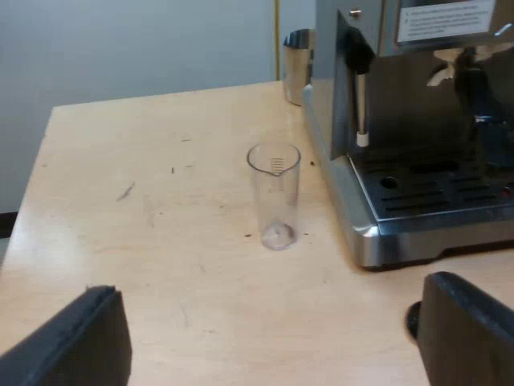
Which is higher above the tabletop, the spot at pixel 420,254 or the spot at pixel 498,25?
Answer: spot at pixel 498,25
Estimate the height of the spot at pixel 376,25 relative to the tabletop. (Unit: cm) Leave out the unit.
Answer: 24.2
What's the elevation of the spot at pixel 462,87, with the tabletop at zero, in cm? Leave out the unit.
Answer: 19.2
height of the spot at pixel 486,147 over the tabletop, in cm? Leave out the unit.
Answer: 19.0
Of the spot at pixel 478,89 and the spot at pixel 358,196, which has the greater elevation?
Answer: spot at pixel 478,89
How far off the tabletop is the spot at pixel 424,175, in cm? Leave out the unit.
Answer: 5.5
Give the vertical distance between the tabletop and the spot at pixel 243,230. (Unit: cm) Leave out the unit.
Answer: 0.0
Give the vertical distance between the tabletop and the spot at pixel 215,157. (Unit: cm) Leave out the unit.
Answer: 0.0
